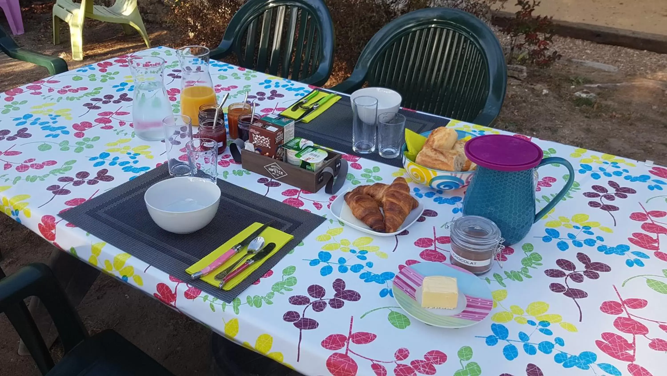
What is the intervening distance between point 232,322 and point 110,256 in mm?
342

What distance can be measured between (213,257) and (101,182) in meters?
0.47

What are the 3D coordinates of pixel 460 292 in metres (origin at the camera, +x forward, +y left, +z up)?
(0.97, -0.24, -0.20)

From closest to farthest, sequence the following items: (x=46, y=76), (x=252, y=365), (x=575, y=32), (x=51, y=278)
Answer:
(x=51, y=278), (x=252, y=365), (x=46, y=76), (x=575, y=32)

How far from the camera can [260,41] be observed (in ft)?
8.04

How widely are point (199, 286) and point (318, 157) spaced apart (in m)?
0.47

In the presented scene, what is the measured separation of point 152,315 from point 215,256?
46.9 inches

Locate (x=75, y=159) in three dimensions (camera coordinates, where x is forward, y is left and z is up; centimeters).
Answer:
(143, 73, 8)

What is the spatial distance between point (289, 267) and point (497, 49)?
1.39 meters

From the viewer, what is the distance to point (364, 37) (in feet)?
12.3

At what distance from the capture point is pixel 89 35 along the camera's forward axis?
5375mm

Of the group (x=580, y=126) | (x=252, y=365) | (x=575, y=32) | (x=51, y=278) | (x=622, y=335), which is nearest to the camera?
(x=622, y=335)

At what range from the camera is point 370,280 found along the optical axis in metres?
1.03

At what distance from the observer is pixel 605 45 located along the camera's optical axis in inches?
205

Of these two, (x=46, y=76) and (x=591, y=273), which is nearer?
(x=591, y=273)

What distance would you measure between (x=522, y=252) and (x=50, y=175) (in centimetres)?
121

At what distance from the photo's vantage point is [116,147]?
4.94ft

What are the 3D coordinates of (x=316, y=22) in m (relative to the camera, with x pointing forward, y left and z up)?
(2.35, 0.08, 0.76)

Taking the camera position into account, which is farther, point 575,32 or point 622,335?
point 575,32

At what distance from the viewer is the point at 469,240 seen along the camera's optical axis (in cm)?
102

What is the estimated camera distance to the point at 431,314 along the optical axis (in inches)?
36.6

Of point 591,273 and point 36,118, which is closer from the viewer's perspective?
point 591,273

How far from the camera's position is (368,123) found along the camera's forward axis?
1507 millimetres
